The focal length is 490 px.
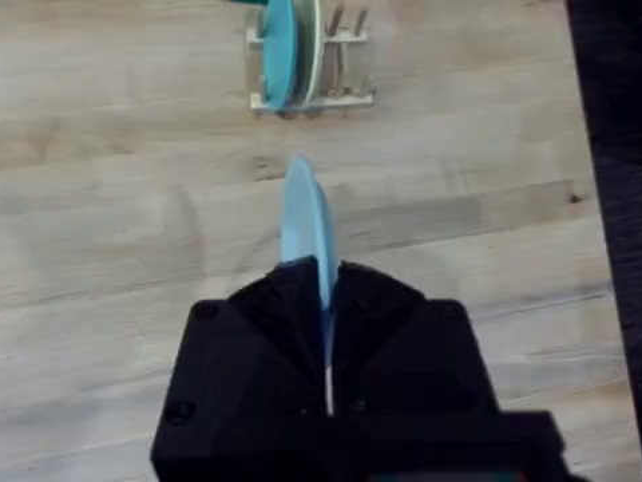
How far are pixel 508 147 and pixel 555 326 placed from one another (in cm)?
20.6

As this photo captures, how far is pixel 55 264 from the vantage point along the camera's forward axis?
0.48 meters

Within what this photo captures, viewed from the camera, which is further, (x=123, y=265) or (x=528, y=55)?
(x=528, y=55)

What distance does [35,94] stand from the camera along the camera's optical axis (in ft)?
1.59

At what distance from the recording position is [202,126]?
1.655 feet

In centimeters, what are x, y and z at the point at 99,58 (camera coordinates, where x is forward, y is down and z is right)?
(49.4, -18.5, -22.4)

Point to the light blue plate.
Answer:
[305, 229]

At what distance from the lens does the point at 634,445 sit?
55.1cm

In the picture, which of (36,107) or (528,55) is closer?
(36,107)

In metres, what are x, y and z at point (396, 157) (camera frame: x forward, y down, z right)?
(0.529, -0.091, 0.082)

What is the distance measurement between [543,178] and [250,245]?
13.20 inches

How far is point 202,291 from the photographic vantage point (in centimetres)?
49.9

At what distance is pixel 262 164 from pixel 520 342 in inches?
13.45

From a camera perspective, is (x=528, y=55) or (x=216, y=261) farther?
(x=528, y=55)

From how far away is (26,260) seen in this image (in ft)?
1.57

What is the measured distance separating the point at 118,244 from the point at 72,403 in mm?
160

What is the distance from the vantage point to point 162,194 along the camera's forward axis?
0.50 m

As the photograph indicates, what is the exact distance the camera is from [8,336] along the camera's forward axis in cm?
47.4
